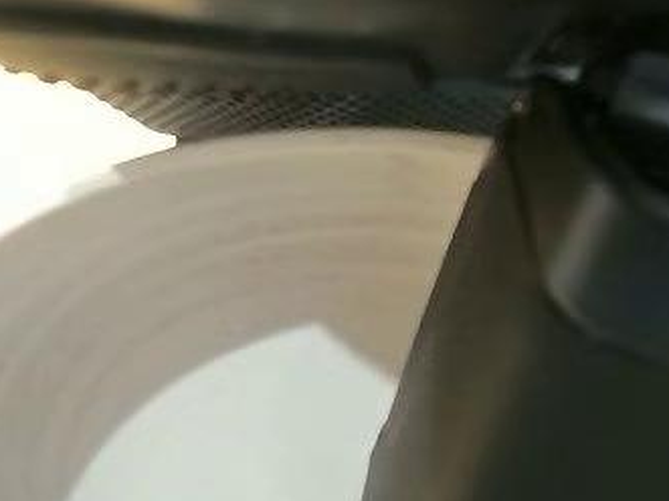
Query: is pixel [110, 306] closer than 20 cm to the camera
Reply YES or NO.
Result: YES
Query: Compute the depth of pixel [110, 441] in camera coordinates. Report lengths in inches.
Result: 5.3 in
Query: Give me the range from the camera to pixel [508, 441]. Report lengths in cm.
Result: 5.8 cm
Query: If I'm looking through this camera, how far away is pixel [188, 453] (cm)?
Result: 13.6 cm
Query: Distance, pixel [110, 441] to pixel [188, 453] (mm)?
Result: 17 mm
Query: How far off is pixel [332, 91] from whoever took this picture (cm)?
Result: 7.1 cm
